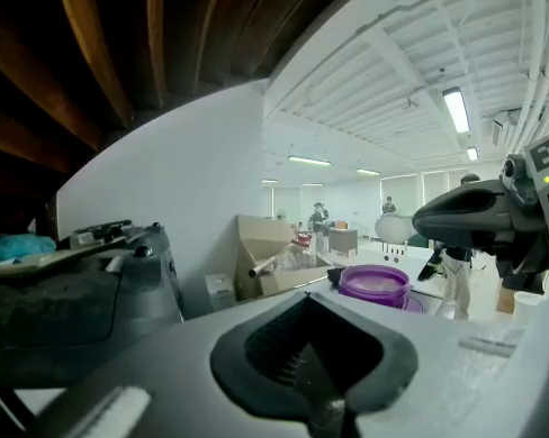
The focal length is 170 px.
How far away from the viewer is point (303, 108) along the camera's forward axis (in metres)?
2.108

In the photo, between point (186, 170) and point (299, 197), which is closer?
point (186, 170)

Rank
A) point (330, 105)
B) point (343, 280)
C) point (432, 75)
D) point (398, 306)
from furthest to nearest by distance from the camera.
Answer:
point (330, 105) > point (432, 75) > point (343, 280) > point (398, 306)

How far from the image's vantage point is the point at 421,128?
6.802ft

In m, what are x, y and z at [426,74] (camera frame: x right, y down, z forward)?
(1.530, -1.527, 0.972)

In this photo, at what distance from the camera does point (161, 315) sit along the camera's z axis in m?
0.244

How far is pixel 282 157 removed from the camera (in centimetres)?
400.3

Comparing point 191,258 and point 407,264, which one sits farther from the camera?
point 407,264

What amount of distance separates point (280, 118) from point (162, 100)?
1636 millimetres

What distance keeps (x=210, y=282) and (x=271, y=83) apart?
1.772 metres

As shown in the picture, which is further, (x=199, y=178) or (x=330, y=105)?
(x=330, y=105)

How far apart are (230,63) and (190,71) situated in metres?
0.297

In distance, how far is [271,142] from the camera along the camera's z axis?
3.325 m

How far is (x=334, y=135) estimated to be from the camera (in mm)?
2770

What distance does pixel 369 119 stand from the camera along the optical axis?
2.189 meters

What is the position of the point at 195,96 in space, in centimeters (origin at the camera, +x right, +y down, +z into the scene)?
(-66.7, -95.9, 113.5)

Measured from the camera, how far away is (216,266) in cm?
144.0

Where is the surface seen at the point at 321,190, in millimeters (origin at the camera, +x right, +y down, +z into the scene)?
(1686, -1047, 5953)

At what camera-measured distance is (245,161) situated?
150.8cm

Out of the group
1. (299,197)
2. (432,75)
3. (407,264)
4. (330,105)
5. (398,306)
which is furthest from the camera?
(299,197)

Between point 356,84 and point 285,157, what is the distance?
259.2 cm

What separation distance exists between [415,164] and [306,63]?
15.904 feet

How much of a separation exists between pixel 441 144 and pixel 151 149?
191.35 inches
